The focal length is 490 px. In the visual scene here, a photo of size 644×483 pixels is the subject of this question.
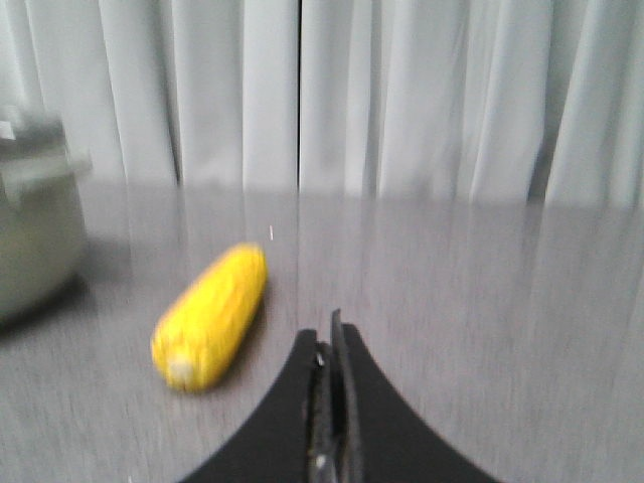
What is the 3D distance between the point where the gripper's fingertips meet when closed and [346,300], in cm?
33.9

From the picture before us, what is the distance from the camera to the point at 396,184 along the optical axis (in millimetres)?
779

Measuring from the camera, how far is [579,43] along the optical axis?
68.5cm

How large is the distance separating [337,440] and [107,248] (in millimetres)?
524

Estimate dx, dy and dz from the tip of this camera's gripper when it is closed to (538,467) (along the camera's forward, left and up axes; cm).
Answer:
(15.8, -11.8, -9.9)

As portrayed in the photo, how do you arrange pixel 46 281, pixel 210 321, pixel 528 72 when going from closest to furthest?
1. pixel 210 321
2. pixel 46 281
3. pixel 528 72

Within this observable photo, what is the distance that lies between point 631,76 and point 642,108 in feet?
0.16

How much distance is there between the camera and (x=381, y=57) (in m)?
0.72

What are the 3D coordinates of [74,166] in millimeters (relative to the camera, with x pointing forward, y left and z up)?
(375, 183, 48)

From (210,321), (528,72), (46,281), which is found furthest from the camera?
(528,72)

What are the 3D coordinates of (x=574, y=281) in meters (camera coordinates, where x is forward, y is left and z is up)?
(0.504, -0.257, -0.052)

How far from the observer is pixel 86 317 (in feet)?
1.36

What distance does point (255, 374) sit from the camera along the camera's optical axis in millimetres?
347

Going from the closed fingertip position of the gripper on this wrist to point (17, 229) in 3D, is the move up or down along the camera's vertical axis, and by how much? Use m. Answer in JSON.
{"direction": "up", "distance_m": 0.032}

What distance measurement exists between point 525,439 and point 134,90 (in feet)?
2.29

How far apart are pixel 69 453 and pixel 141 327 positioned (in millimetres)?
132

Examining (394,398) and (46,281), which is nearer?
(394,398)

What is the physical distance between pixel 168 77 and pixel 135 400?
576 millimetres

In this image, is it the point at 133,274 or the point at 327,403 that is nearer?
the point at 327,403

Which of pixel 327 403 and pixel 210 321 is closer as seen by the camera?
pixel 327 403

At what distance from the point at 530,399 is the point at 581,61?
547 mm

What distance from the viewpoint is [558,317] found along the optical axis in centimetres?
43.3

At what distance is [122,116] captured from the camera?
0.77m

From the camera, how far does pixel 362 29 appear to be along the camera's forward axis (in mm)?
709

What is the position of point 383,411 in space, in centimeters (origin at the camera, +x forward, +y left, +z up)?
(7.8, -1.0, -2.8)

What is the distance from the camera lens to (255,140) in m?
0.78

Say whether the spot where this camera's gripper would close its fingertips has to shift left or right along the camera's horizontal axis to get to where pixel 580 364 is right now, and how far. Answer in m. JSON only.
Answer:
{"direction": "right", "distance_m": 0.188}
